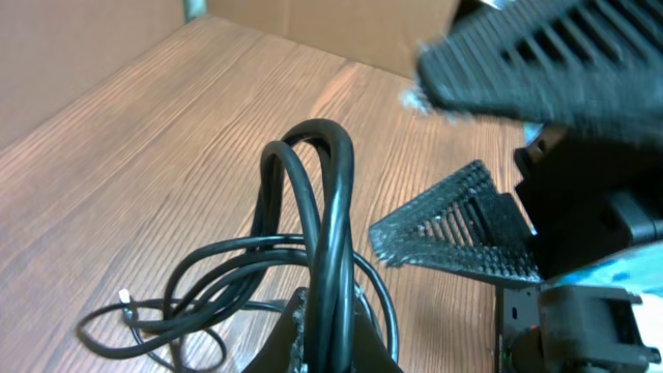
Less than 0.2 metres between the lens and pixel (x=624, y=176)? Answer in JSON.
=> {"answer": true}
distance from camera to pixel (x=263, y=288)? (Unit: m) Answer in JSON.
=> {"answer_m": 0.427}
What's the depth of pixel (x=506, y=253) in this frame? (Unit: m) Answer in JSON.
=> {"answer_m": 0.156}
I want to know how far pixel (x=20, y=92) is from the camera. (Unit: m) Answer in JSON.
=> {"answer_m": 0.495}
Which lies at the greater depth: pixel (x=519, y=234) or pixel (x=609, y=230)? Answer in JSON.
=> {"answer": "pixel (x=519, y=234)"}
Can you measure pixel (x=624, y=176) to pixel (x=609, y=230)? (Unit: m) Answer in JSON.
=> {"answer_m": 0.019}
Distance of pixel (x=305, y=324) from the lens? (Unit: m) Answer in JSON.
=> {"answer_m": 0.072}
